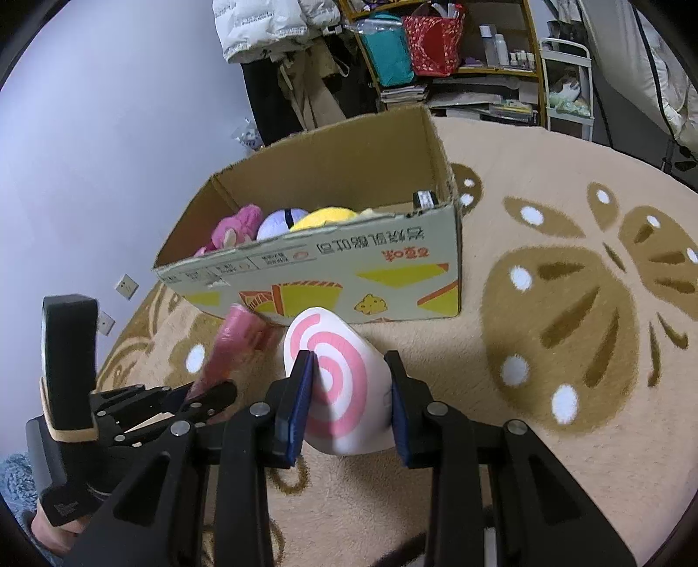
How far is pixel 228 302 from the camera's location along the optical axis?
21.7 centimetres

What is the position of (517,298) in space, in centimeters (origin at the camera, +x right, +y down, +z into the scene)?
(13.2, 0.7, 18.2)

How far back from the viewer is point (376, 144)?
22.4 cm

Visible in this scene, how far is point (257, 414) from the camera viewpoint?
72 millimetres

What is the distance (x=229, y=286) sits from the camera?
0.628 feet

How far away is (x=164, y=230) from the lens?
3.224ft

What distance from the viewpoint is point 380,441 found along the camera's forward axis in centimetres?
9.8

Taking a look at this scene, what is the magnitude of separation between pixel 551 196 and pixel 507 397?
0.223 m

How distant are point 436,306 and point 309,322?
0.101 meters

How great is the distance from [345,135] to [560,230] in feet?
0.740

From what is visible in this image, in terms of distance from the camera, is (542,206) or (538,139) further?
(538,139)

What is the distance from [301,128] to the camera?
1.033 metres

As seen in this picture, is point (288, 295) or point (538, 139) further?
point (538, 139)

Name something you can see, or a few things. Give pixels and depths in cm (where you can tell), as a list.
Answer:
- beige rug (600, 458)
- cardboard box (349, 279): 16.8 cm
- white padded jacket (271, 26)
- pink plush (237, 227)
- pale purple ball-shaped toy (279, 220): 25.6 cm
- yellow plush (325, 217)

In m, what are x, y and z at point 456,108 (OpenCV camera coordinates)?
(0.434, -0.729, 0.848)

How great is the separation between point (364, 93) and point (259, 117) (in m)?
0.482

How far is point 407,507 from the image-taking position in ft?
0.419

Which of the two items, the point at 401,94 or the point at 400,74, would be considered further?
the point at 401,94
